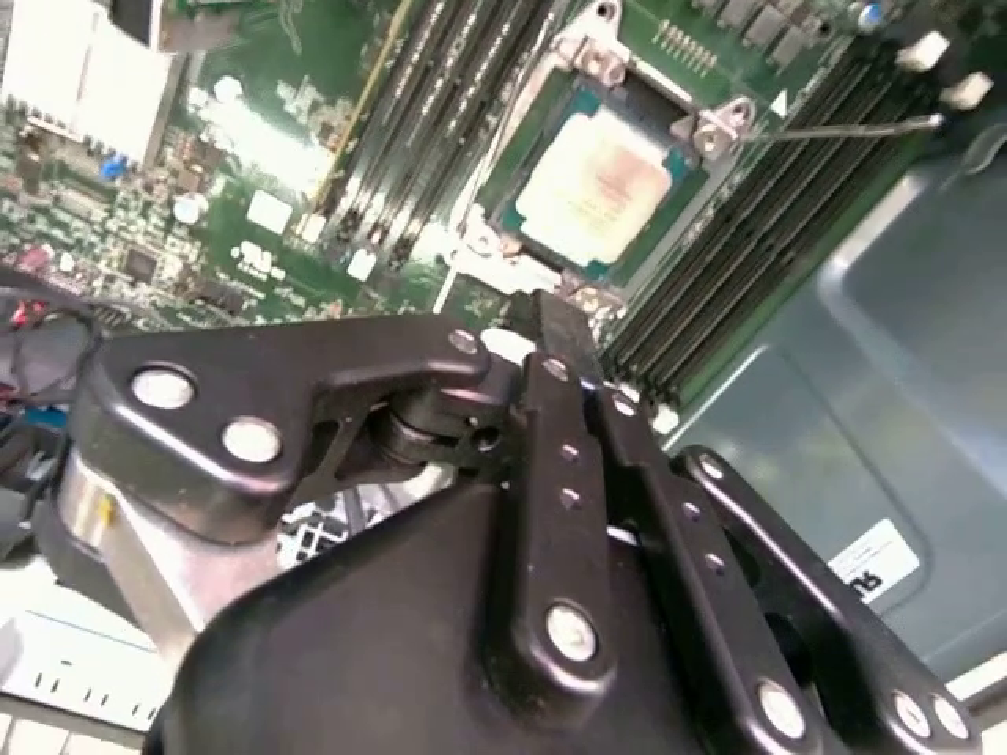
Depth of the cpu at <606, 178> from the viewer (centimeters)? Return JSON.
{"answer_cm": 21.1}
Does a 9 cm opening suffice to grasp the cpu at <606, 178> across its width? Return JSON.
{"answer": true}
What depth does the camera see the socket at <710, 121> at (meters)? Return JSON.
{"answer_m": 0.205}
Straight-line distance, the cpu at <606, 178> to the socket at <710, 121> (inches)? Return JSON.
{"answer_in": 1.5}
